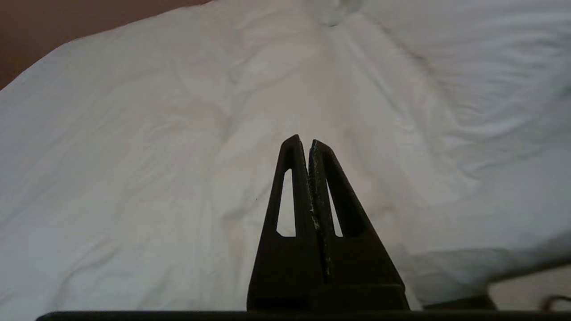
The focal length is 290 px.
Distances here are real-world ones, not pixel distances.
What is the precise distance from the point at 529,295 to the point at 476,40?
43.1 centimetres

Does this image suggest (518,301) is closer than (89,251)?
Yes

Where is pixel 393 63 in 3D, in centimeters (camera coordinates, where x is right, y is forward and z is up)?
(26.7, 71.9, 24.5)

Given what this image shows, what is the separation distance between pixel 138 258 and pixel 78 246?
16.1 cm

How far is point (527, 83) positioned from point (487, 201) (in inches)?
8.16

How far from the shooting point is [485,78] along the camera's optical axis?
0.494 metres

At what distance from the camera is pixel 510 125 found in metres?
0.514

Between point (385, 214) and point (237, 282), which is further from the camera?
point (385, 214)

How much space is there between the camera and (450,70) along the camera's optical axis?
53.3 centimetres

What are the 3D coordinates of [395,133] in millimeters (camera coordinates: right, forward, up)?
(247, 653, 64)

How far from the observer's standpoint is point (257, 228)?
45.0 centimetres

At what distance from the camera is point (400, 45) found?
0.691 metres

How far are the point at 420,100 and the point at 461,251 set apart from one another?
12.14 inches

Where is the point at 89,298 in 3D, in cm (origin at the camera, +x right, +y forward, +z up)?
(-34.8, 50.6, -24.0)

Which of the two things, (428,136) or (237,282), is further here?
(428,136)

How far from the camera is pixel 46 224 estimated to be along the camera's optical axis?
648 millimetres

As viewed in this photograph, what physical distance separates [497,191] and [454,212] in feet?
0.283

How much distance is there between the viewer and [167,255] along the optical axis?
0.517 metres

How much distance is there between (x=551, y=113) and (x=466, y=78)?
171mm

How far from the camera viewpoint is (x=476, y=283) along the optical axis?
1.845 feet

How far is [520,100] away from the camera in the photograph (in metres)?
0.483
